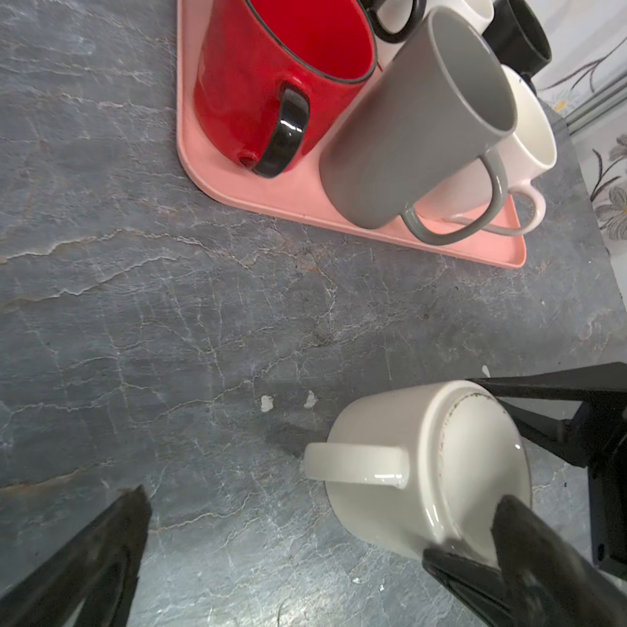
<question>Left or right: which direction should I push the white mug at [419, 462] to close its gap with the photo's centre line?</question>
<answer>Left.</answer>
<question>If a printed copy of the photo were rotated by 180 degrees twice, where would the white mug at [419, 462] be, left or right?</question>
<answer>Right.</answer>
